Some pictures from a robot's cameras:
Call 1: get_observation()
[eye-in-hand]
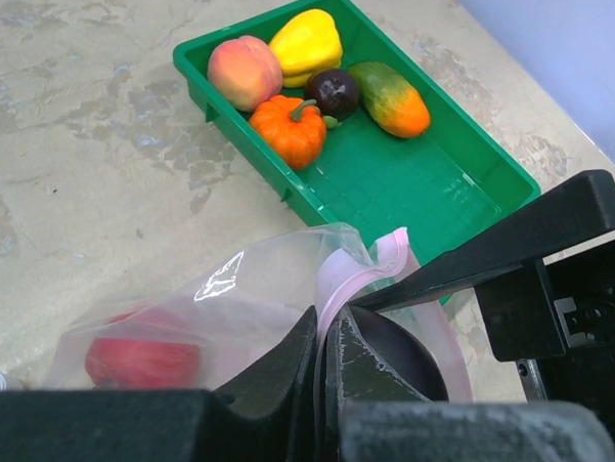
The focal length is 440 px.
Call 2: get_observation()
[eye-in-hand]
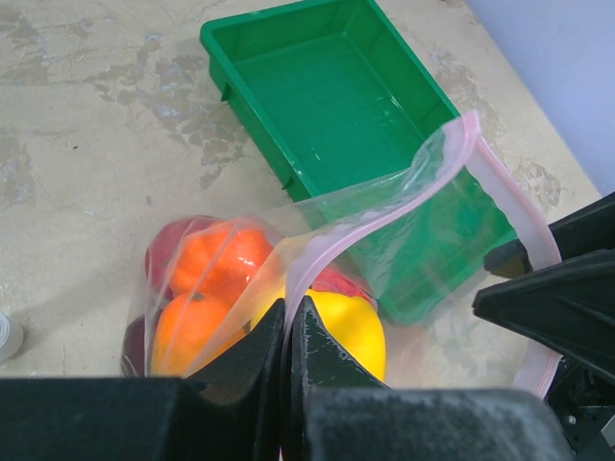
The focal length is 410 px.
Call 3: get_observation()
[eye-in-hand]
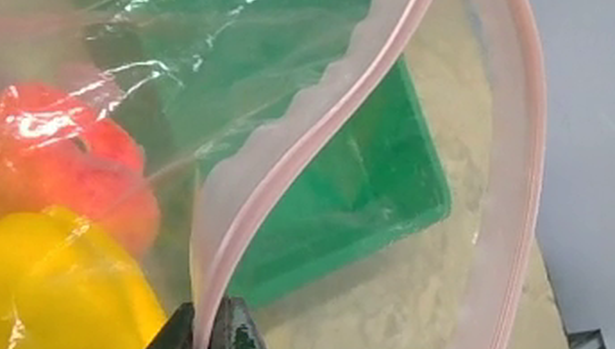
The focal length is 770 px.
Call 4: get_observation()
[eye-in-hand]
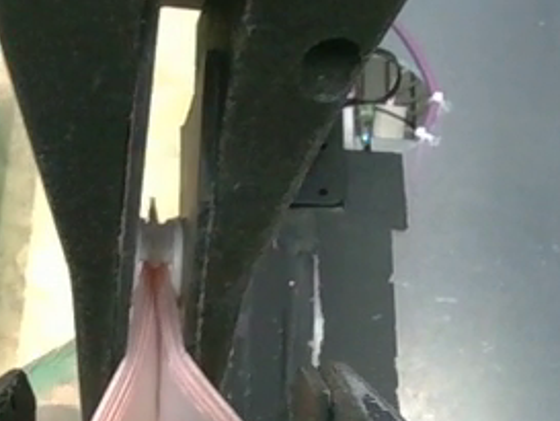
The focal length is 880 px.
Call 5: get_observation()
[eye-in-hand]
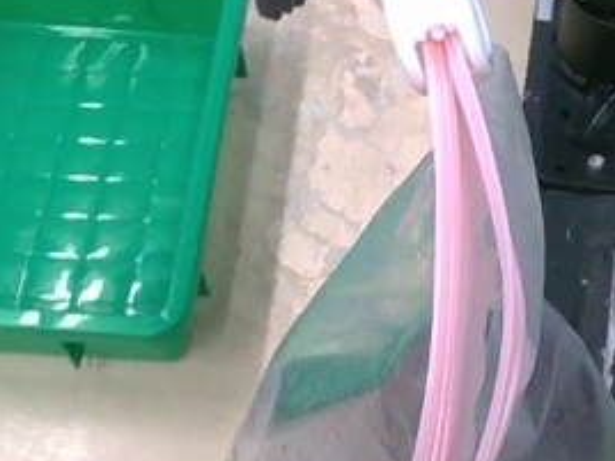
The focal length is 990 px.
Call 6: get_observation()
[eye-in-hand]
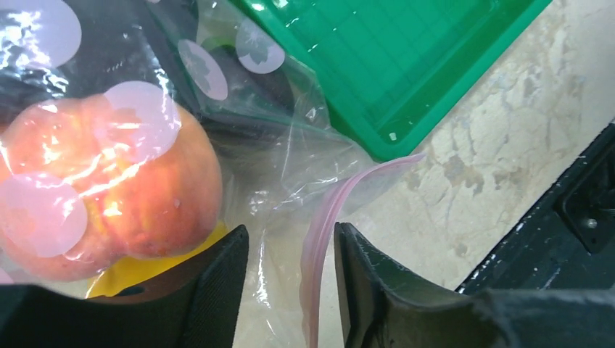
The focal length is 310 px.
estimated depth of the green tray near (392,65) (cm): 27
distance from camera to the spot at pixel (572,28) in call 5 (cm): 55
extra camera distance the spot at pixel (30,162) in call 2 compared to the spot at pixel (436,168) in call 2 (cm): 21
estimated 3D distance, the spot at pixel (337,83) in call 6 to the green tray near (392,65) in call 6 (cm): 6
